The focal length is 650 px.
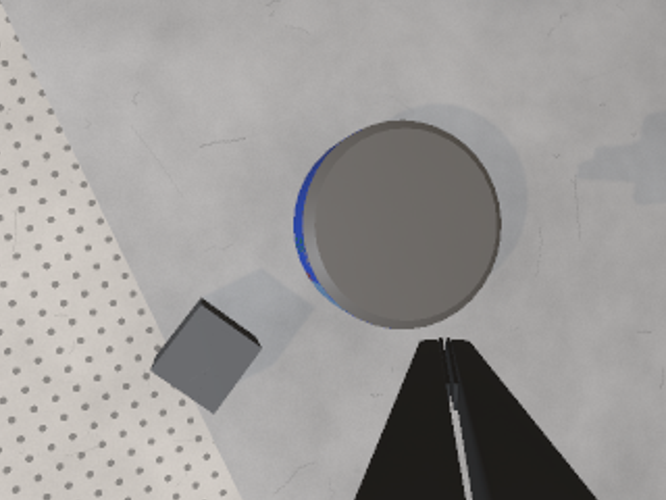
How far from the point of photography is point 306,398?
29.0cm

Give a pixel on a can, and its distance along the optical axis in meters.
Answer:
[398,226], 0.259 meters

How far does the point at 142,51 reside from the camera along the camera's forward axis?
0.891ft

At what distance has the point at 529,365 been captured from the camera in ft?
1.016

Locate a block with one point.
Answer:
[207,355]

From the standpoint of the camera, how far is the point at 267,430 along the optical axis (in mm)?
287
